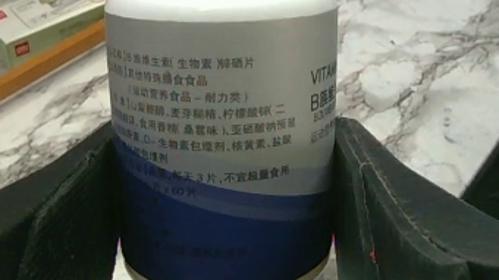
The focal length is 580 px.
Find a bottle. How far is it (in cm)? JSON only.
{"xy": [220, 34], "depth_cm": 10.4}
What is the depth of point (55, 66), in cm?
50.5
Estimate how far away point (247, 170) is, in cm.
11.0
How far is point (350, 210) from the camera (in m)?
0.116
